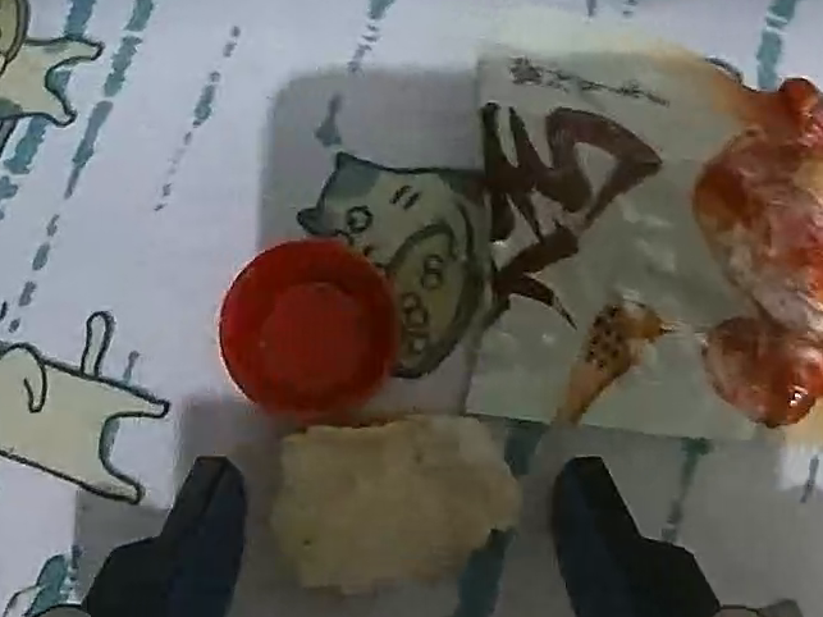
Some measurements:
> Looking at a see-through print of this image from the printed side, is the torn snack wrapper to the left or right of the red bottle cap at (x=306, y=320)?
right
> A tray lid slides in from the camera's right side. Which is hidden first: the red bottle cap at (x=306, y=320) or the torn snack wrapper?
the torn snack wrapper
